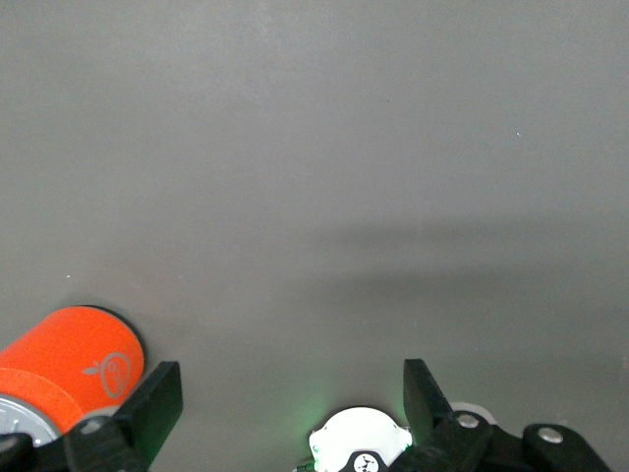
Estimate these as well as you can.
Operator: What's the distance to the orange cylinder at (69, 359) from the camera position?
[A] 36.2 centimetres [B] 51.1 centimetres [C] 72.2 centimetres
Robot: B
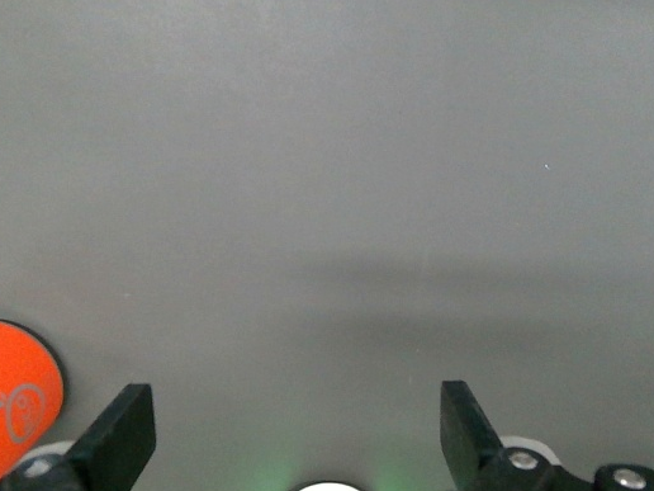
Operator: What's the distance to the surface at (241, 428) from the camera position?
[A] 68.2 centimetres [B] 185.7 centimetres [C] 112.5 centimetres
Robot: A
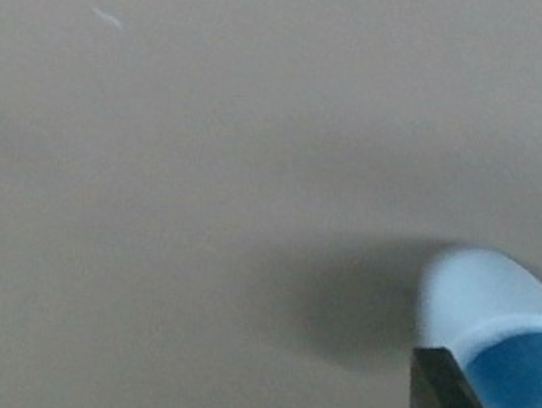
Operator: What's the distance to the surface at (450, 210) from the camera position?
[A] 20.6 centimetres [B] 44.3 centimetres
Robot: B
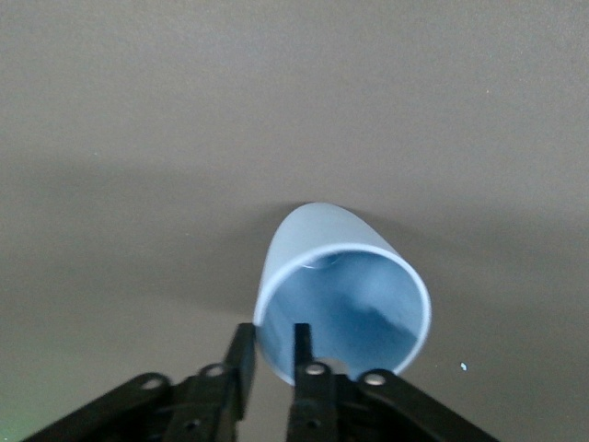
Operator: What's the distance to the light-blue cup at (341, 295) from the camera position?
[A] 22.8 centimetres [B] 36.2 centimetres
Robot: A
